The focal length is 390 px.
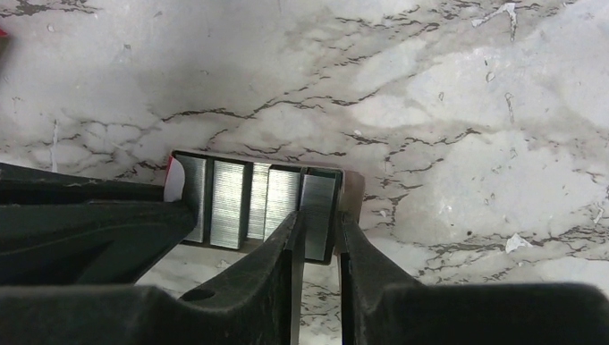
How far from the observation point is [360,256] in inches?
3.75

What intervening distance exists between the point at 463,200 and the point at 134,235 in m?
0.122

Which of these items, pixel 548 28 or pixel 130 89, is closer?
pixel 548 28

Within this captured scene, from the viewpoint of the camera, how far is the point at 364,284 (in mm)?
77

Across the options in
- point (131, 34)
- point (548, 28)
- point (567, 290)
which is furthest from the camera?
point (131, 34)

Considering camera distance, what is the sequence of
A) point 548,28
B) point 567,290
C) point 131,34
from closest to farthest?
point 567,290, point 548,28, point 131,34

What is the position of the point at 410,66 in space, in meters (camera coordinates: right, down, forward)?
(0.039, -0.039, 0.140)

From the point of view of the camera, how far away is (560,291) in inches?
1.24

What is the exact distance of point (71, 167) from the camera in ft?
0.559

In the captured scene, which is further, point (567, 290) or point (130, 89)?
point (130, 89)

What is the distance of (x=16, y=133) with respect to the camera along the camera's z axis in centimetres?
16.9

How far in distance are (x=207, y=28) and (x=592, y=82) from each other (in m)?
0.143

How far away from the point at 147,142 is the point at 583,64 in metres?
0.169

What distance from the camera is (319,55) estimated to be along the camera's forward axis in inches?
5.64

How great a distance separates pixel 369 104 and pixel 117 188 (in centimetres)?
9.5

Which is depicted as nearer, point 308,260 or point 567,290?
point 567,290

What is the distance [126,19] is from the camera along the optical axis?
5.87 inches

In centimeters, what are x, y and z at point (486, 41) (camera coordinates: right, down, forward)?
(6.6, -4.7, 13.4)

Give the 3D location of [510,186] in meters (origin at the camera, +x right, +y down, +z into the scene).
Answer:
(0.082, 0.006, 0.147)

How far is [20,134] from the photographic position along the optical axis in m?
0.169

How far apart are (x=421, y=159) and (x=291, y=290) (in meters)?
0.076

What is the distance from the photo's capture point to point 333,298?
0.173m

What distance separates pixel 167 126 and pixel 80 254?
60 mm
